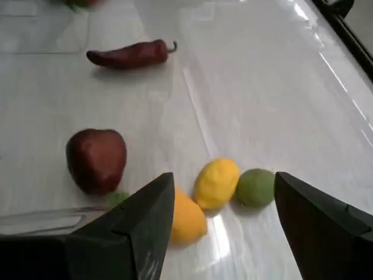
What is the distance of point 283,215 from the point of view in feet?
0.309

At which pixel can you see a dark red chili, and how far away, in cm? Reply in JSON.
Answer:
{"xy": [132, 53], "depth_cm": 41.3}

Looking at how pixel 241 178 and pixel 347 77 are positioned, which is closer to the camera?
pixel 241 178

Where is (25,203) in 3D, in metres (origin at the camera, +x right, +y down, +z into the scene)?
(-0.187, 0.074, 0.308)

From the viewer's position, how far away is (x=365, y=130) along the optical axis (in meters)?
0.414

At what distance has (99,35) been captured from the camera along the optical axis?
480 mm

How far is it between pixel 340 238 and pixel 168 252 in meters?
0.259

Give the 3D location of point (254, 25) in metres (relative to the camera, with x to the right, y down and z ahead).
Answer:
(0.149, -0.250, 0.545)

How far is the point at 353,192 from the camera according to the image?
1.148ft

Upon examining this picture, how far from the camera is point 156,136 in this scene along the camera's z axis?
37.3 centimetres

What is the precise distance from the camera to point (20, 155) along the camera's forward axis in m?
0.339

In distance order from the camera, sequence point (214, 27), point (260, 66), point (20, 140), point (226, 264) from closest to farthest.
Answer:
point (226, 264) < point (20, 140) < point (260, 66) < point (214, 27)

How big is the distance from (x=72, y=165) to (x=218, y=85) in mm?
267

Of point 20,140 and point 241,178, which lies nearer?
point 241,178

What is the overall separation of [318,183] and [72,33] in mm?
487

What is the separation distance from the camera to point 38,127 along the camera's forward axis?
14.34 inches

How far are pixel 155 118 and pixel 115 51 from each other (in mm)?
131

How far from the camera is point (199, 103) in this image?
1.358ft
